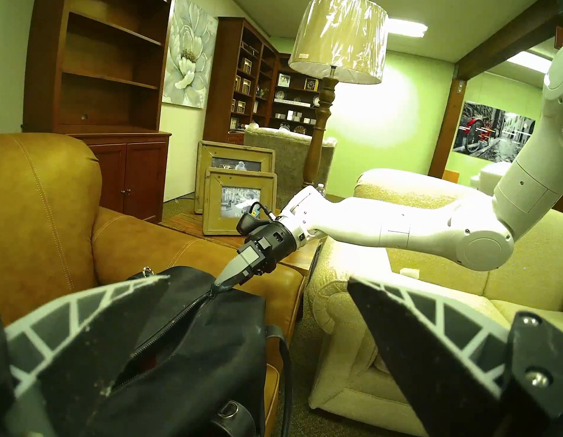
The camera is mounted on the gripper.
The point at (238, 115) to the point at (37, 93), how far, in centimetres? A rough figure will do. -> About 290 centimetres, straight-line.
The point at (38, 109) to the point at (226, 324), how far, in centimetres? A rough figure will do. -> About 168 centimetres, straight-line.
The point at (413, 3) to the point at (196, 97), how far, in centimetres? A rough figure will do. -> About 253 centimetres, straight-line.
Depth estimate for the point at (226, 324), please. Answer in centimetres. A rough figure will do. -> Somewhere near 43 centimetres.
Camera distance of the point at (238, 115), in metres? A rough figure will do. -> Somewhere near 3.97 metres.
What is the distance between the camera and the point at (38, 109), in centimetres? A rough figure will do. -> I'd estimate 129 centimetres.
